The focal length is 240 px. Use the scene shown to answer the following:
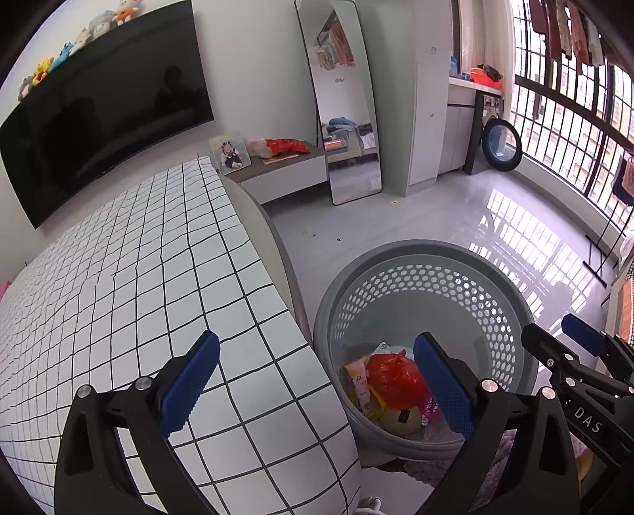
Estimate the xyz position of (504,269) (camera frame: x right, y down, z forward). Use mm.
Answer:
(1103, 25, 1123)

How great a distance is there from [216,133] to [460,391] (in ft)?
4.996

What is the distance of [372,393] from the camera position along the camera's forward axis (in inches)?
13.63

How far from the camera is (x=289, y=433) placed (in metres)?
0.147

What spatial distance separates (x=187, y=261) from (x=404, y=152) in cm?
156.9

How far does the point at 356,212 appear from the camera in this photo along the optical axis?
1.547 meters

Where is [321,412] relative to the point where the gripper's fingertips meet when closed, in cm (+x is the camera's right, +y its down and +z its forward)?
(0.3, 7.7, 3.0)

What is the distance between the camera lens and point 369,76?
3.949 ft

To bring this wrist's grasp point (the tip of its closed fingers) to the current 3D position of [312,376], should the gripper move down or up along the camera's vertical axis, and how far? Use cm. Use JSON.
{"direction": "down", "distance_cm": 5.4}

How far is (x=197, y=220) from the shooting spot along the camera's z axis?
345 millimetres

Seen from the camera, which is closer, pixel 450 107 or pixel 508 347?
pixel 508 347

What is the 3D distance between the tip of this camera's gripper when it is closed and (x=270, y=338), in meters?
0.088

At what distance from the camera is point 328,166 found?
57.49 inches

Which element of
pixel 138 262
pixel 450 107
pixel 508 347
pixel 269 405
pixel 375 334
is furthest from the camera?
pixel 450 107

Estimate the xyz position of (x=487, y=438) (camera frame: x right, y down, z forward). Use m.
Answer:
(0.046, 0.047, 0.040)

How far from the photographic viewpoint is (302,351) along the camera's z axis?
0.634 ft

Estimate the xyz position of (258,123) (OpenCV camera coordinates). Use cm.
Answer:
(-35.5, -86.1, 126.6)

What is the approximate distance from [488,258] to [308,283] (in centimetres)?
106.6

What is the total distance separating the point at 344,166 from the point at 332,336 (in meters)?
1.459

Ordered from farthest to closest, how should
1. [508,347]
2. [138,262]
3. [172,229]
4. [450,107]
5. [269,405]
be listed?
[450,107]
[172,229]
[138,262]
[508,347]
[269,405]

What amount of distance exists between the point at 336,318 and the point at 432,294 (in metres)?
0.179

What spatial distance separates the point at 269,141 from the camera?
4.279 ft

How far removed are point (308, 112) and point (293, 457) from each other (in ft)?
5.416

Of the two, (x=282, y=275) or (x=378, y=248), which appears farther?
(x=378, y=248)

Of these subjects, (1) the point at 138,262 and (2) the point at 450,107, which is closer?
(1) the point at 138,262

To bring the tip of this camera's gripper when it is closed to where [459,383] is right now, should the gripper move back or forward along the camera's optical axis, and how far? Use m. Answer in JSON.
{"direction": "back", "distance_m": 0.063}

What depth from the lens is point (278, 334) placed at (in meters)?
0.204
